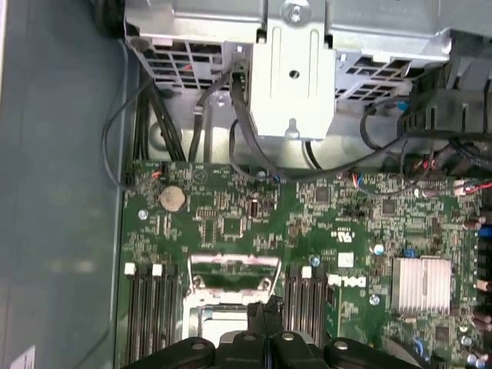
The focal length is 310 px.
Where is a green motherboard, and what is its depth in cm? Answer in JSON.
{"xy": [327, 246], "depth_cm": 25.5}
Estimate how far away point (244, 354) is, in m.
0.100
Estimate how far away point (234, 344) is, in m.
0.109
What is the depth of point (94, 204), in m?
0.199
